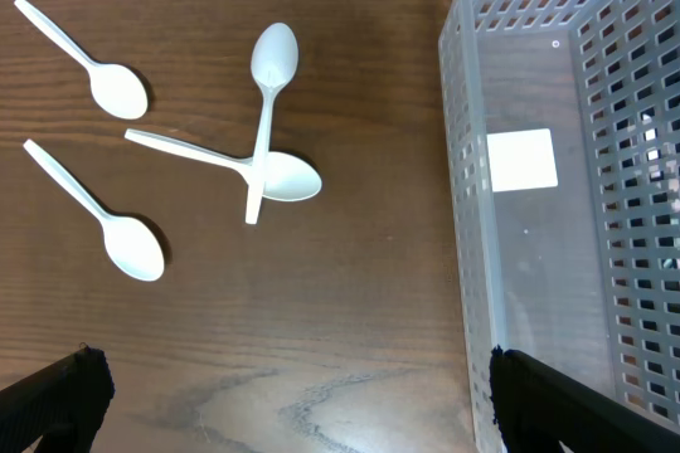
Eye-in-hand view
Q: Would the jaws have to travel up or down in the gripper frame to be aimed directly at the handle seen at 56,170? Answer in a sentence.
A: For pointing at the handle seen at 56,170, the required vertical shift in the gripper frame is down.
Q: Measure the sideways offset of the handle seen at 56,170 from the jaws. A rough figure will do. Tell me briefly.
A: Roughly 20 centimetres to the left.
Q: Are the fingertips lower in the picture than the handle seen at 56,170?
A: Yes.
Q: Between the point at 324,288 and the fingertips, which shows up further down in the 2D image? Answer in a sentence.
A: The fingertips are further down in the 2D image.
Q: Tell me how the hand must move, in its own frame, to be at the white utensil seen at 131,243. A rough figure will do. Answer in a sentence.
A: In the end effector's own frame, reaching the white utensil seen at 131,243 takes a move of 13 centimetres to the left, 8 centimetres down and 21 centimetres forward.
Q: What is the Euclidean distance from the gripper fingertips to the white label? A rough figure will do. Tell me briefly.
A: 29 centimetres, roughly.
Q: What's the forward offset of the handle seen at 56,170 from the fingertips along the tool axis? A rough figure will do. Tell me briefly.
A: Still 25 centimetres.
